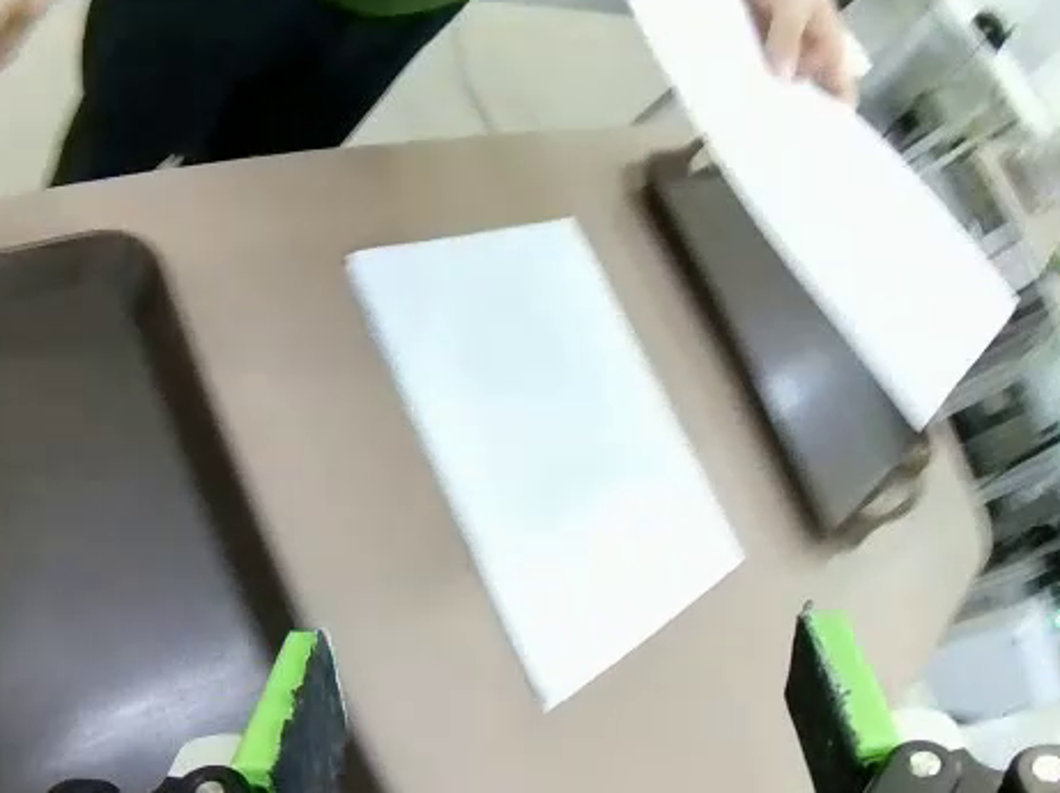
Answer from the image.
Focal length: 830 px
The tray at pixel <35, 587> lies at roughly 32 centimeters from the camera.
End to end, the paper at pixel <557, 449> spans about 30 centimeters.
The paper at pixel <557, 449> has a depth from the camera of 55 centimeters.
